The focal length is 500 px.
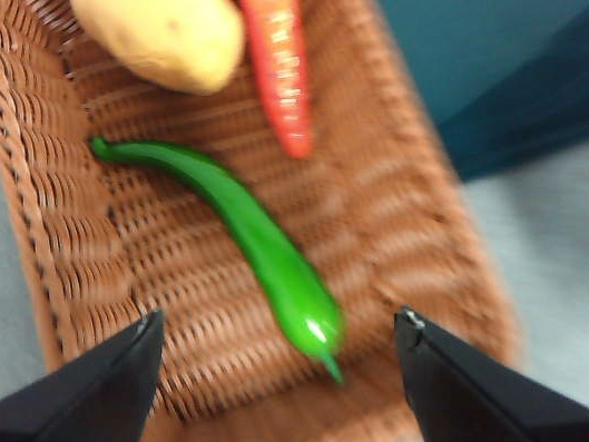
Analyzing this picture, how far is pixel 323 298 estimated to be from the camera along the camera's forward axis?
24.9cm

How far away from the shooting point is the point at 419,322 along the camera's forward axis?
4.69 inches

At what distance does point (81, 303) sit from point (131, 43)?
0.132 m

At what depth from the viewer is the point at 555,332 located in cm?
31.1

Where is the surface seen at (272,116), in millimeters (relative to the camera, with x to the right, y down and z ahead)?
(-13, -61, 293)

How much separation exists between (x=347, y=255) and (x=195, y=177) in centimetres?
9.7

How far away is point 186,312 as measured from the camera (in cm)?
26.5

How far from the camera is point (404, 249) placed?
0.272 meters

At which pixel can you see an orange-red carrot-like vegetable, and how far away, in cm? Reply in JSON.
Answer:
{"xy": [278, 49], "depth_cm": 28.3}

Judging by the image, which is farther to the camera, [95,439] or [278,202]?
[278,202]

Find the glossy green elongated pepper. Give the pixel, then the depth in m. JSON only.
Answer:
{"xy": [241, 228], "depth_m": 0.257}

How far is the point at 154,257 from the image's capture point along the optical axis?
0.271 m

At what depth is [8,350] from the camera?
0.262 m

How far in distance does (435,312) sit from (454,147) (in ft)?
0.404

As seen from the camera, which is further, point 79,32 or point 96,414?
point 79,32

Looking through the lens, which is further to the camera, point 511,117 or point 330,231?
point 511,117

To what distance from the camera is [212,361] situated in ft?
0.848

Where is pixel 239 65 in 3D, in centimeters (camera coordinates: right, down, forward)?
(-3.4, -9.6, 31.2)

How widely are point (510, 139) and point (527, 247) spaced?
7.3cm

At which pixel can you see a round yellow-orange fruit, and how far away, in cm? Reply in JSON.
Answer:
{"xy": [156, 21], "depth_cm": 25.2}
